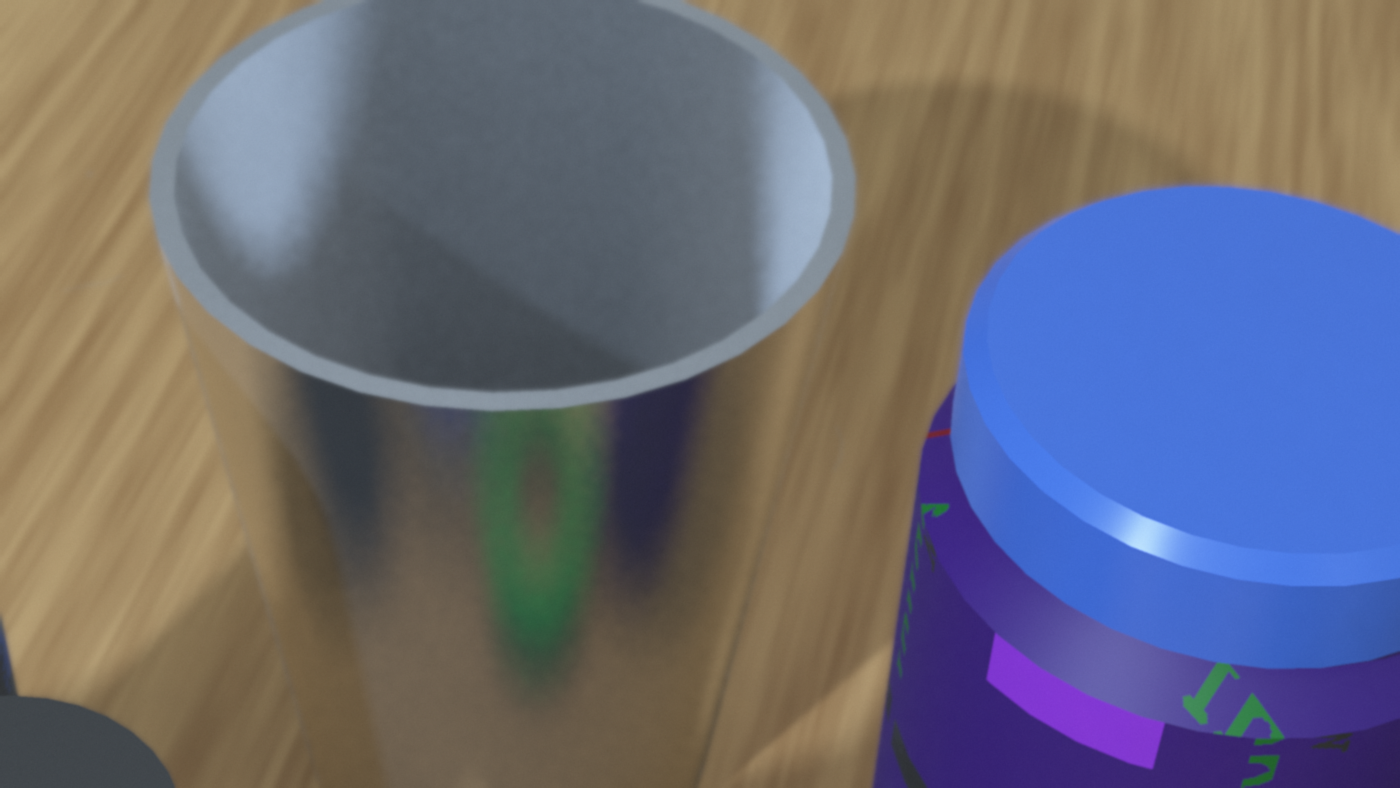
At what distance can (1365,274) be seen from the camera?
25.2 cm

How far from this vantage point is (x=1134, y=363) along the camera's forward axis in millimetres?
241

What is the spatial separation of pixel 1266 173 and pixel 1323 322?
0.860ft

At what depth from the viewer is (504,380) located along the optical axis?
0.39 metres

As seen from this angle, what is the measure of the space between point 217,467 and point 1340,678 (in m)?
0.24

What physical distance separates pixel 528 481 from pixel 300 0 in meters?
0.26

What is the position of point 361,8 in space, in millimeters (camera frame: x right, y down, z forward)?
(-45, -52, 341)

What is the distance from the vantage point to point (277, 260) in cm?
34.9

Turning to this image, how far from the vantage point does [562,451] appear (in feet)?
0.96

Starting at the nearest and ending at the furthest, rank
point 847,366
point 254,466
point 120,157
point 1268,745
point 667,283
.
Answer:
1. point 1268,745
2. point 254,466
3. point 667,283
4. point 847,366
5. point 120,157

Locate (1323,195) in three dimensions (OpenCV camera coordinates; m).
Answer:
(0.121, -0.039, 0.496)

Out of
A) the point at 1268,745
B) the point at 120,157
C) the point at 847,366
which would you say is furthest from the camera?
the point at 120,157

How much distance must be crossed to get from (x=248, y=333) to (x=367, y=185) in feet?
0.23

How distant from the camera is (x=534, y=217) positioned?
1.207ft

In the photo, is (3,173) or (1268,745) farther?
(3,173)

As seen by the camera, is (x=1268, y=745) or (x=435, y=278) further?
(x=435, y=278)

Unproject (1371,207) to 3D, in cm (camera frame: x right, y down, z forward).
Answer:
(13.0, -3.6, 49.4)

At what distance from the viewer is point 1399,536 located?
8.88 inches

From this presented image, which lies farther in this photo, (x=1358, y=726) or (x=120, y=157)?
(x=120, y=157)

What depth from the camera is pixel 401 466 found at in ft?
0.97

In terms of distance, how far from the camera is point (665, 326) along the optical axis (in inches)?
14.59

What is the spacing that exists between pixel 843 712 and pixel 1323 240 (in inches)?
6.31

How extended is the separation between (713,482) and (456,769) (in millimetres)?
62
